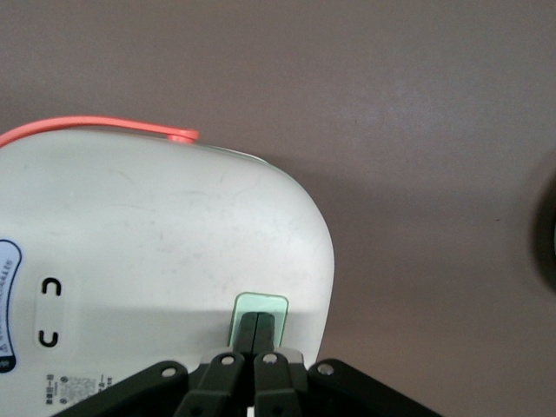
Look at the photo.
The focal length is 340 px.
am i right that pixel (x=366, y=46) is further from camera than pixel (x=45, y=287)
A. Yes
B. No
=> A
In terms of distance from the camera, does pixel (x=486, y=299) exceed pixel (x=215, y=248)?
A. Yes
B. No
=> A
Pixel (x=102, y=336) — depth?
A. 333 millimeters
B. 70 millimeters
C. 152 millimeters
=> C
does the small pale green button at (x=261, y=306) sit further than 100 millimeters away from the lens
A. Yes
B. No
=> A
How far does the camera sit from pixel (x=176, y=343)?
A. 35 millimeters
B. 156 millimeters
C. 17 millimeters
D. 74 millimeters
=> B
